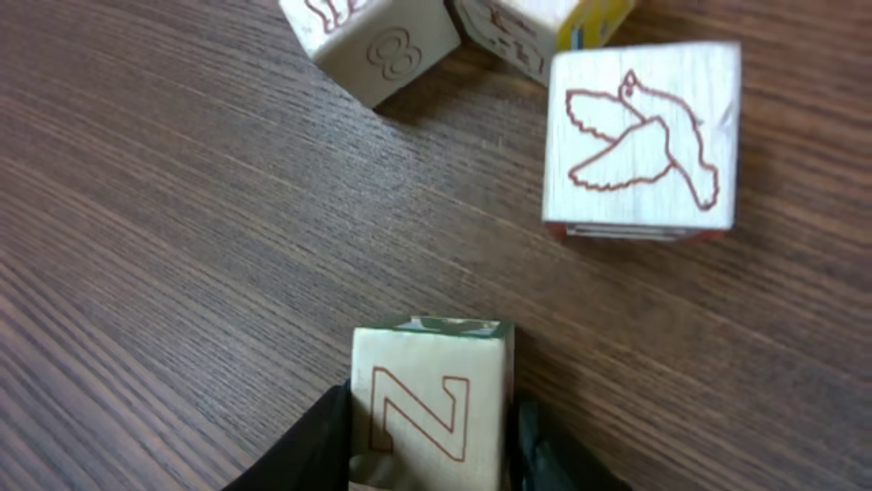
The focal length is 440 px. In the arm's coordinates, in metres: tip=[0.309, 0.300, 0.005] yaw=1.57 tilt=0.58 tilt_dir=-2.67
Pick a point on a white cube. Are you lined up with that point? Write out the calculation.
White cube: pixel (431, 363)
Going straight down, the gripper lands at: (430, 407)
Error right in the picture ≈ 0.003 m
Error up in the picture ≈ 0.012 m
Picture right, in the arm's axes = (cos(yaw), sin(yaw)) = (cos(1.57), sin(1.57)) = (0.001, 1.000)
Picture up, in the arm's axes = (-sin(yaw), cos(yaw)) = (-1.000, 0.001)
Move = error right × picture right + error up × picture up = 0.003 × (0.001, 1.000) + 0.012 × (-1.000, 0.001) = (-0.012, 0.003) m
Goal = tip + move = (0.309, 0.300) + (-0.012, 0.003) = (0.297, 0.303) m
Distance to move = √((-0.012)² + 0.003²) = 0.012 m
Lined up (within 0.02 m)? 0.012 < 0.02, so yes
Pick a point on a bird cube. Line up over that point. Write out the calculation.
Bird cube: pixel (643, 104)
Going straight down, the gripper lands at: (430, 407)
Error right in the picture ≈ 0.041 m
Error up in the picture ≈ 0.057 m
Picture right, in the arm's axes = (cos(yaw), sin(yaw)) = (cos(1.57), sin(1.57)) = (0.001, 1.000)
Picture up, in the arm's axes = (-sin(yaw), cos(yaw)) = (-1.000, 0.001)
Move = error right × picture right + error up × picture up = 0.041 × (0.001, 1.000) + 0.057 × (-1.000, 0.001) = (-0.057, 0.041) m
Goal = tip + move = (0.309, 0.300) + (-0.057, 0.041) = (0.252, 0.341) m
Distance to move = √((-0.057)² + 0.041²) = 0.070 m
Lined up to begin with (within 0.02 m)? 0.070 ≥ 0.02, so no
